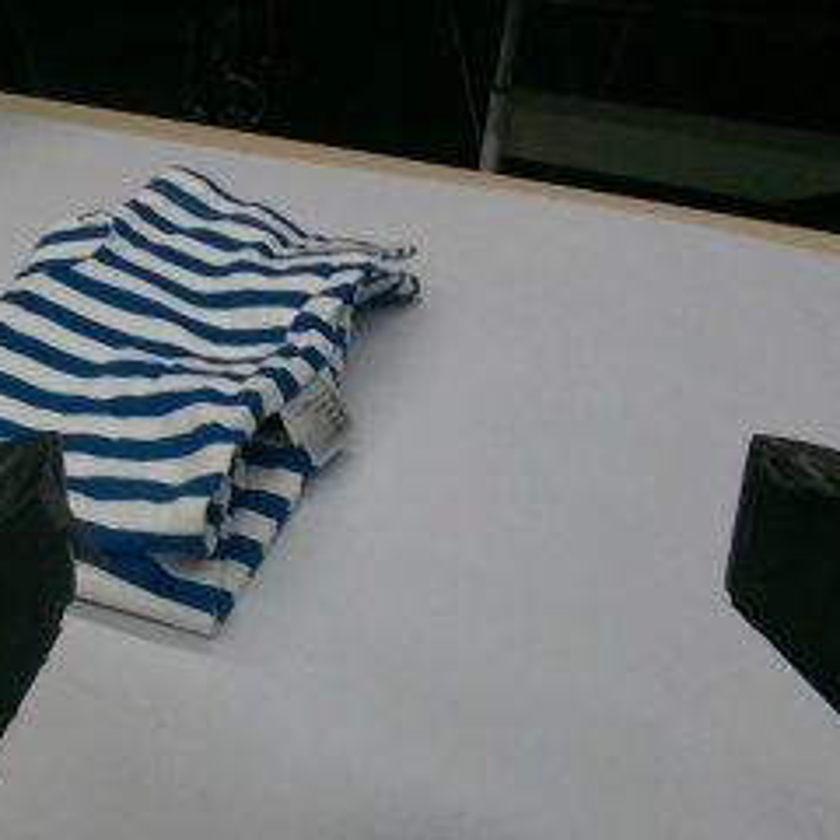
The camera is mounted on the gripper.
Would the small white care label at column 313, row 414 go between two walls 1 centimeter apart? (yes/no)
No

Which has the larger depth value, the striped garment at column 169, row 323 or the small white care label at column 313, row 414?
The striped garment is farther.

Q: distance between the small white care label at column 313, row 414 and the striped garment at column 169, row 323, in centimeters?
7.8 centimeters or so.

